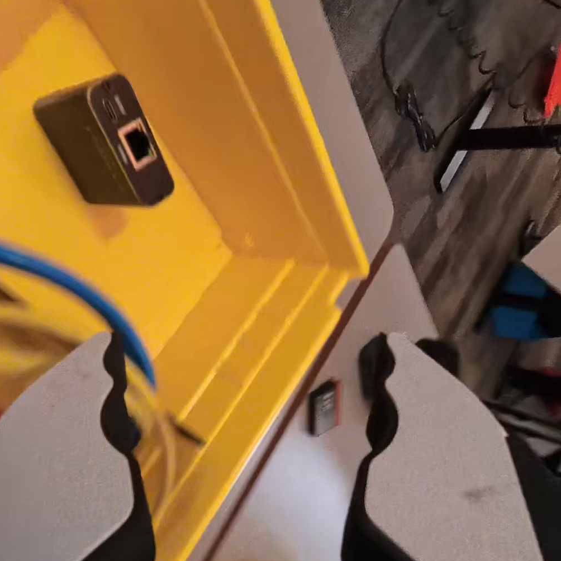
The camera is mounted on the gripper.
Operator: Of the yellow bin at pixel x=234, y=115 and the switch at pixel x=107, y=142, which one is farther from the camera?
Robot: The yellow bin is further.
Operator: Let me know the depth of point x=513, y=229.
Robot: 123.2 in, roughly.
Operator: Looking at this photo, is point x=65, y=469 or point x=354, y=83 farther from where the picture was taken?
Robot: Point x=354, y=83 is deeper.
